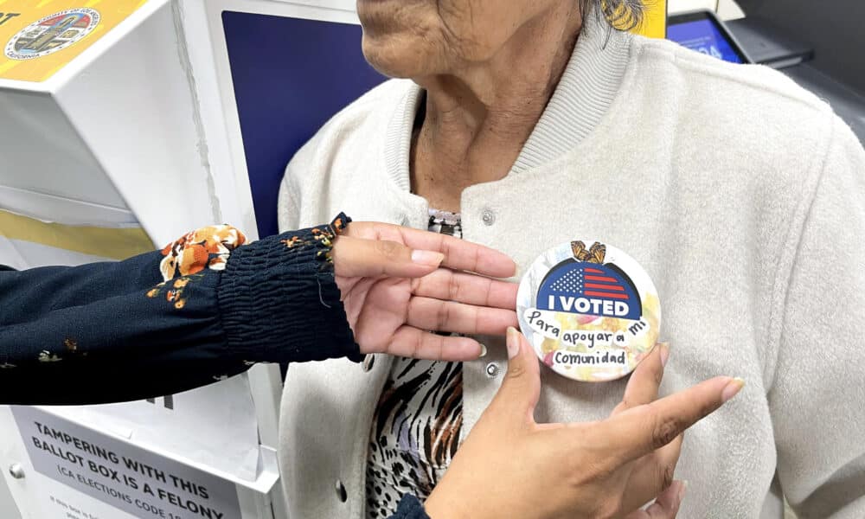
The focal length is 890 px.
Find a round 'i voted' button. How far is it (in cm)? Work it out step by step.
Pixel: (589, 310)
Opposite edges: (532, 264), (646, 355)
Span in pixels = √((646 - 532)² + (355 - 264)²) = 146 px
Actual span ≈ 9.4 cm
Distance = focal length · actual span / span in pixels = 890 · 9.4 / 146 = 57.3 cm
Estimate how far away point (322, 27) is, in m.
0.764
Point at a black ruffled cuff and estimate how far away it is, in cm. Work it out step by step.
Pixel: (286, 299)
Opposite edges: (285, 362), (288, 232)
Span in pixels = √((288 - 285)² + (362 - 232)²) = 130 px
Actual span ≈ 8.7 cm
Distance = focal length · actual span / span in pixels = 890 · 8.7 / 130 = 59.6 cm
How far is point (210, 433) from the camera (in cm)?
76.1
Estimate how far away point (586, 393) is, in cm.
58.9
